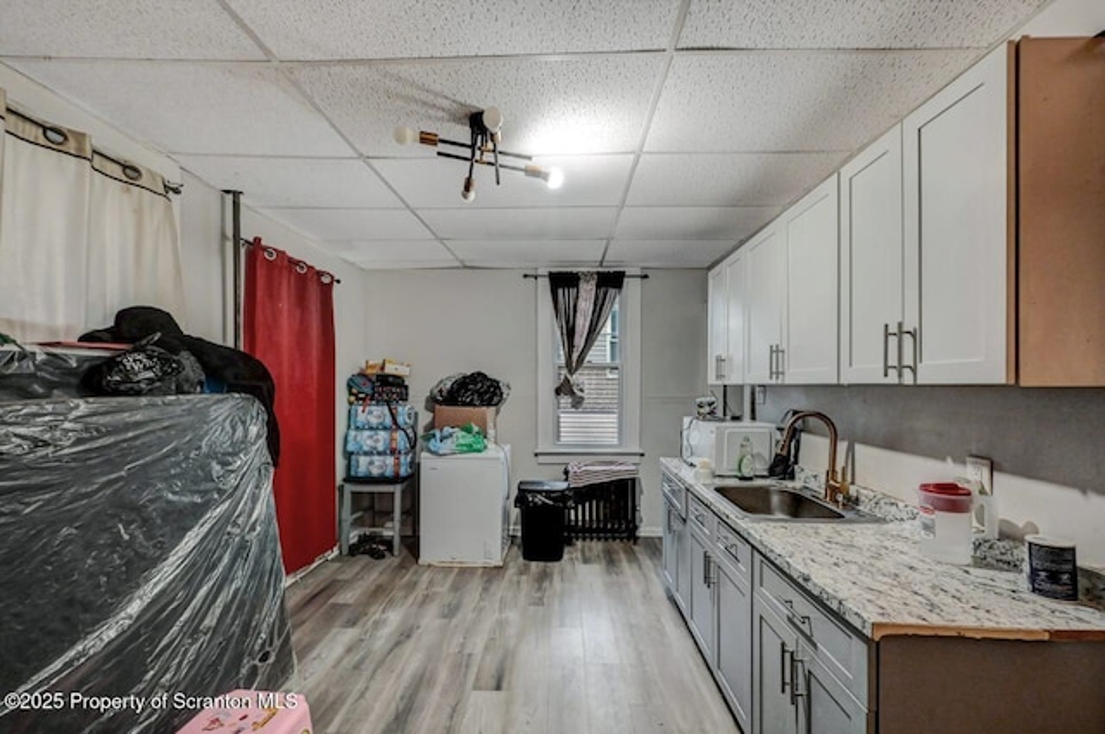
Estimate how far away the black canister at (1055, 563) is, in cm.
131.0
